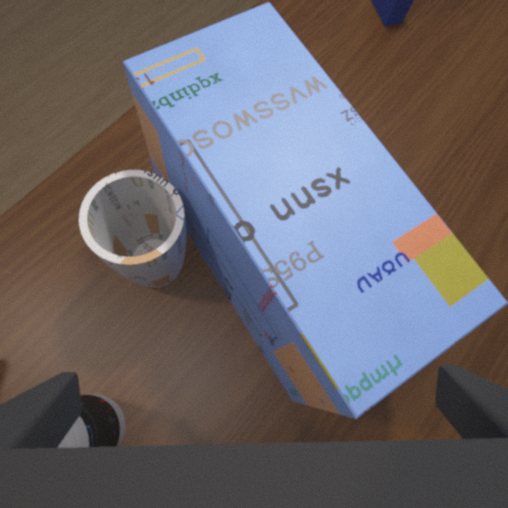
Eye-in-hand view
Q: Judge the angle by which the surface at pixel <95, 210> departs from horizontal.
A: about 89°
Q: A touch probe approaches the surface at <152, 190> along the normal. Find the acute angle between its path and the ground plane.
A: about 1°
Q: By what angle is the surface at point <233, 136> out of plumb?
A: about 90°
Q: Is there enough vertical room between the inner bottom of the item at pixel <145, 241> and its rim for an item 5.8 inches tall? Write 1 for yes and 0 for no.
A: 0
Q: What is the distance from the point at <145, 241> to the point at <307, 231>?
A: about 6.0 inches
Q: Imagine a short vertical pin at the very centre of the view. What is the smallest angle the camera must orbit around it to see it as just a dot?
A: about 18°
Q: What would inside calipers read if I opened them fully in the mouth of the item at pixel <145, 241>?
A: about 1.7 inches
